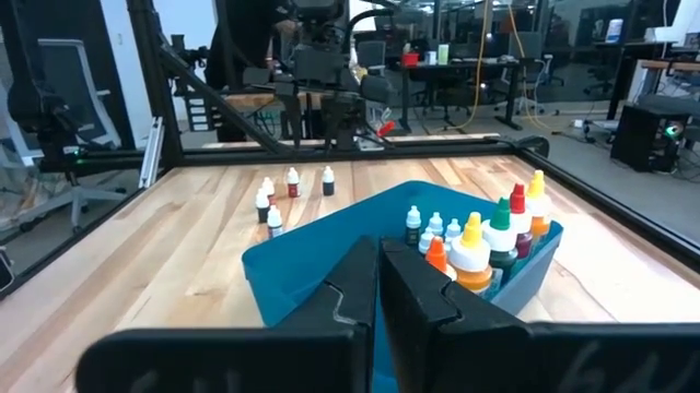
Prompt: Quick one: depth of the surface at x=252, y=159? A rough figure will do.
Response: 31 inches

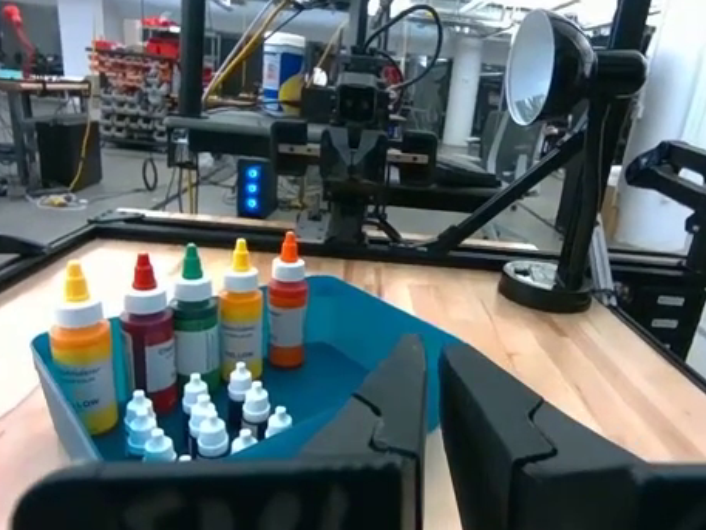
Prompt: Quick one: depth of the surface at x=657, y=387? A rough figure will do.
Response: 19 inches

